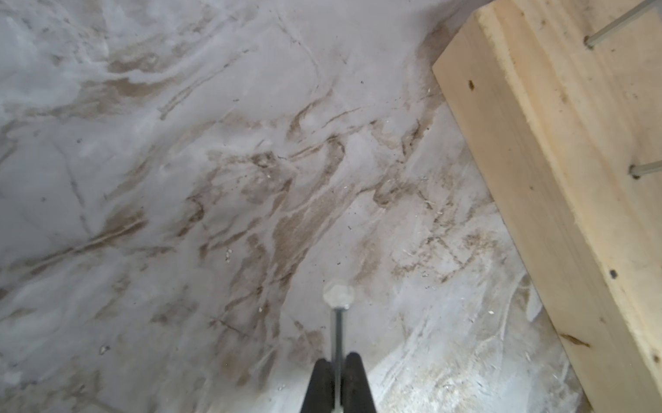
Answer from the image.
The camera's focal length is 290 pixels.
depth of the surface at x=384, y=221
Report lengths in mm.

That's 143 mm.

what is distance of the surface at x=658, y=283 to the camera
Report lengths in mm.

113 mm.

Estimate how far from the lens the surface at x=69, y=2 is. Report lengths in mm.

It's 138 mm away.

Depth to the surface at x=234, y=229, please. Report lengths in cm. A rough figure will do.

The surface at x=234, y=229 sits about 14 cm away.

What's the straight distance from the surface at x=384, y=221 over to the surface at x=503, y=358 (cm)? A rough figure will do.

Approximately 8 cm.

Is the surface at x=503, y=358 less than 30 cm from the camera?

Yes.

